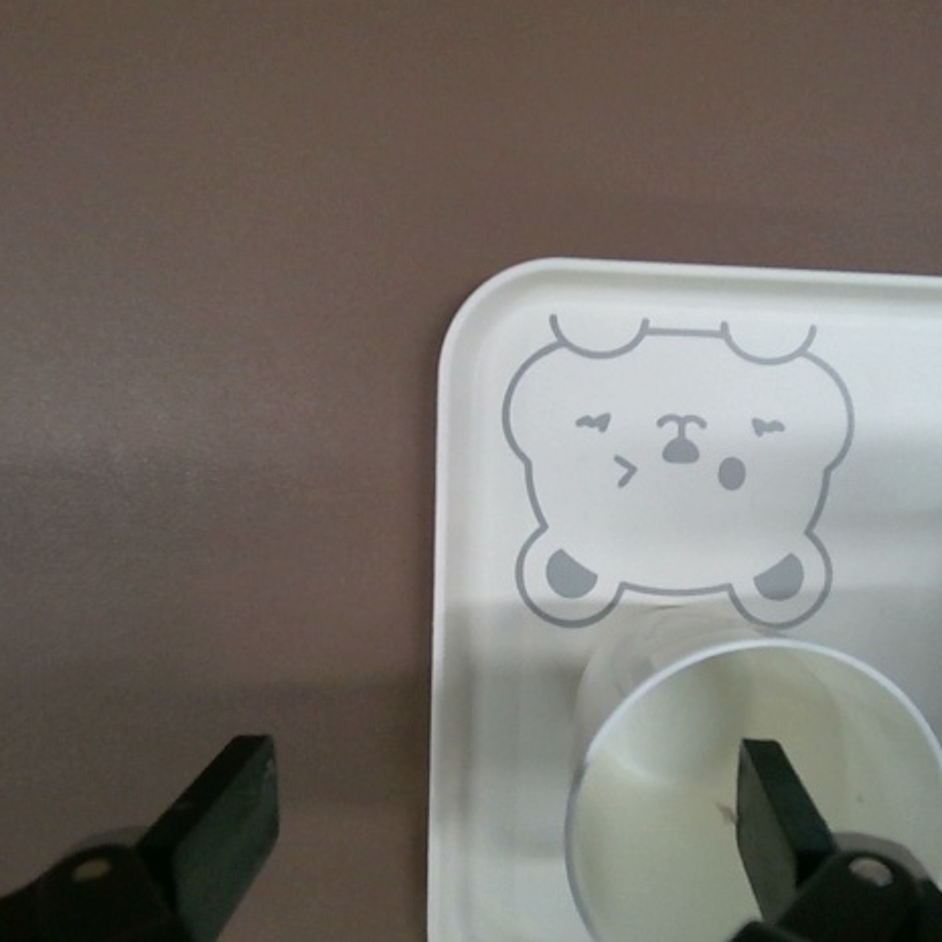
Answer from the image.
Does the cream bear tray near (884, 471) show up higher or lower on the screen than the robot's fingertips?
higher
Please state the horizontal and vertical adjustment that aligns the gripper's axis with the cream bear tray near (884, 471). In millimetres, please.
right: 108 mm, up: 60 mm
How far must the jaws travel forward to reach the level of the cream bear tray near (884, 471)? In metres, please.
0.075 m
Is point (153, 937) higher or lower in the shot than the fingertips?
lower
